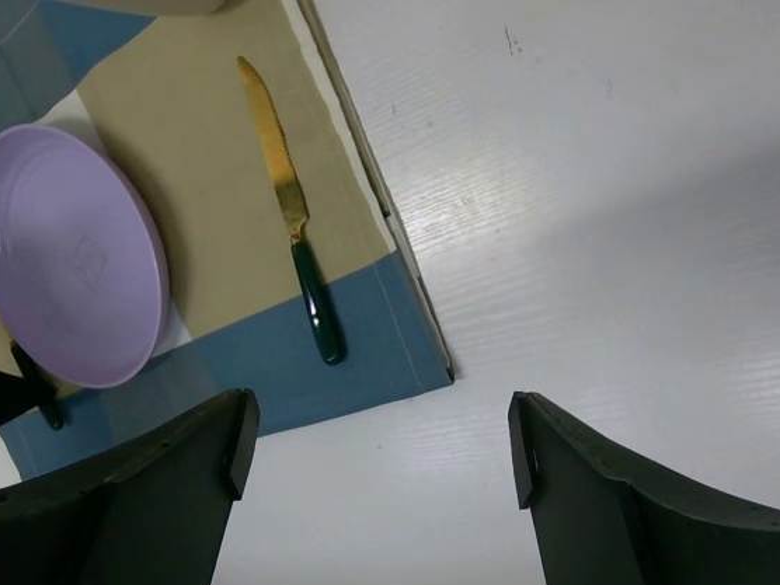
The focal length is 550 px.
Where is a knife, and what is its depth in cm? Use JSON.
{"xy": [323, 319], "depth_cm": 35.6}
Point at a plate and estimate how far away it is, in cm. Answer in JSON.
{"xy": [70, 258], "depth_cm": 43.4}
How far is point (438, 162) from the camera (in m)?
0.307
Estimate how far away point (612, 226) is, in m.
0.284
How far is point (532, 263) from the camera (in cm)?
30.5
